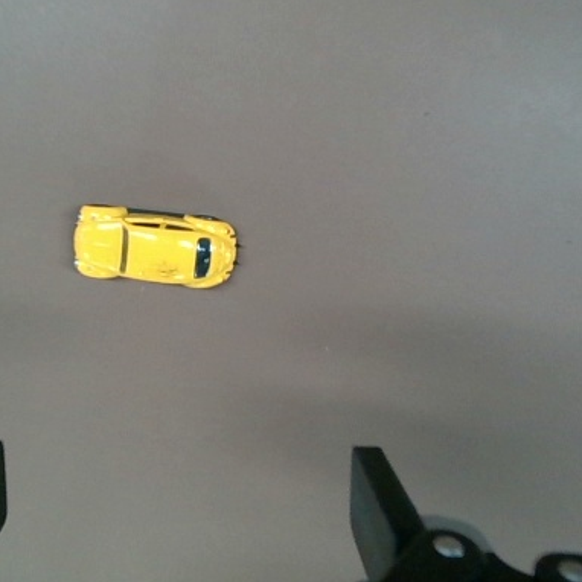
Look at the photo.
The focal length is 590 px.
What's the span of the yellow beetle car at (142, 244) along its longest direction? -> Approximately 10.4 cm
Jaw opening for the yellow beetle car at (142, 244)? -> Approximately 4.5 cm
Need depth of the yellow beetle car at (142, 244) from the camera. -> Approximately 36.9 cm
